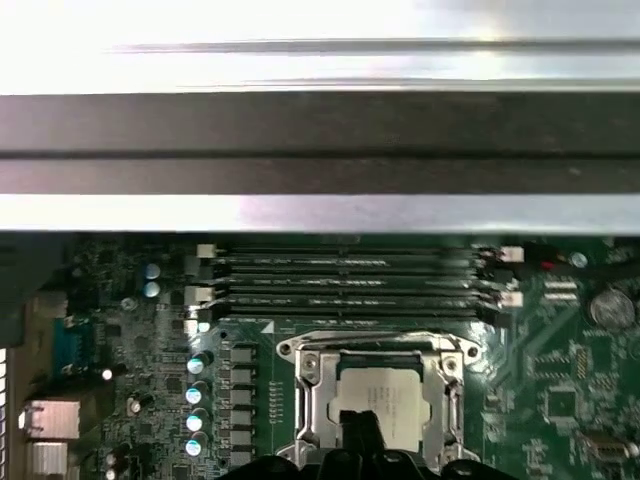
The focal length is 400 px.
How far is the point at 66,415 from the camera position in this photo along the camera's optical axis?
0.576 feet

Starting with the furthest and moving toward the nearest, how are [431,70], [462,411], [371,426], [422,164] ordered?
[431,70], [462,411], [371,426], [422,164]

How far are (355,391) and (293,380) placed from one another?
0.032m

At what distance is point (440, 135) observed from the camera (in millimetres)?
50

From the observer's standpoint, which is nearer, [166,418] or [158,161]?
[158,161]

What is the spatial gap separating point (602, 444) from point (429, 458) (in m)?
0.081

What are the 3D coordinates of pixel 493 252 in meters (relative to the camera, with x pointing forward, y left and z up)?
(0.188, -0.083, -0.004)

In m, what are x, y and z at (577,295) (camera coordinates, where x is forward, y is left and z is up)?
(0.197, -0.129, -0.025)

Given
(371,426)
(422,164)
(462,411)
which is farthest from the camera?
(462,411)

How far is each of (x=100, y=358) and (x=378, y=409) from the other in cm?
14.5

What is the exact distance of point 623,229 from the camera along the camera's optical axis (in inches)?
2.03

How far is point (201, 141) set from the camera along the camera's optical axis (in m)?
0.052

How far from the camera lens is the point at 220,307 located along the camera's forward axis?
0.197m

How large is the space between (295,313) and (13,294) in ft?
0.381

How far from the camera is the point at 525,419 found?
19.8 cm

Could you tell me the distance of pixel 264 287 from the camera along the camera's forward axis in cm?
20.0

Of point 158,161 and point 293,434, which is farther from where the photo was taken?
point 293,434

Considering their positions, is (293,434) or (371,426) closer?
(371,426)

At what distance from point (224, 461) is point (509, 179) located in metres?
0.207

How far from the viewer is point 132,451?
20.0 centimetres

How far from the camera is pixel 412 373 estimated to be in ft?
0.628

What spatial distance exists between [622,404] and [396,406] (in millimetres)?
115

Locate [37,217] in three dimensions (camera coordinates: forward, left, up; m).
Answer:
(0.054, 0.039, 0.004)
